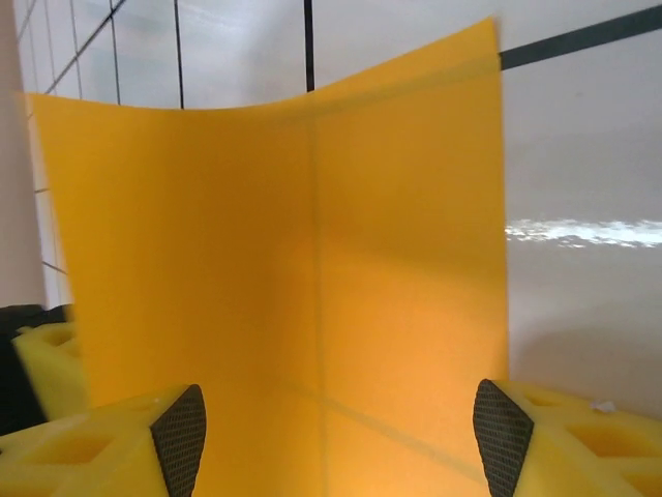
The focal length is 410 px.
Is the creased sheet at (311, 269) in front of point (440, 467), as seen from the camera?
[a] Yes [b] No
b
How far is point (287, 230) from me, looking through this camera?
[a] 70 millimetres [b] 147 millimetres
b
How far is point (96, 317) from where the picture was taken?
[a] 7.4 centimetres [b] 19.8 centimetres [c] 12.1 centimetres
c
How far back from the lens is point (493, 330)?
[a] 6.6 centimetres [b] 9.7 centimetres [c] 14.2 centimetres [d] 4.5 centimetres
b
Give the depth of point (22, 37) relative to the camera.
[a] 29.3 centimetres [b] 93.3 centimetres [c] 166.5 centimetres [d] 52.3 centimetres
d
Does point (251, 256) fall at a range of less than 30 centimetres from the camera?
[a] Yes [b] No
a
